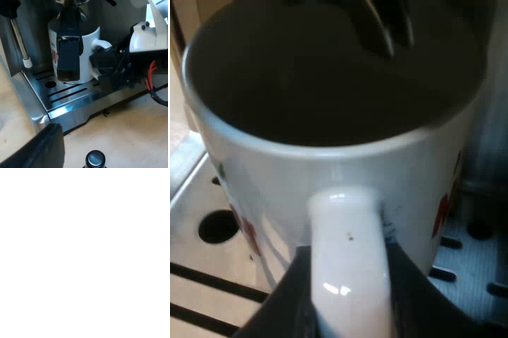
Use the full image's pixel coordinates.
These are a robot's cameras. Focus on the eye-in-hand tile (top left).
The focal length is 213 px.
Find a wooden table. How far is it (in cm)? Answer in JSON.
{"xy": [142, 118], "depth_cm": 40.1}
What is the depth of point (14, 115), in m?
0.380
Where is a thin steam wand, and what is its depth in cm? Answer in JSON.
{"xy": [18, 38], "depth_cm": 32.5}
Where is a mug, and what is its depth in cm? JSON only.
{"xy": [88, 52], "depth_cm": 33.7}
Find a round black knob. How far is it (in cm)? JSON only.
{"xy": [95, 159], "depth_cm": 26.0}
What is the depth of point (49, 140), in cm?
9.6
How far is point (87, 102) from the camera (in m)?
0.349
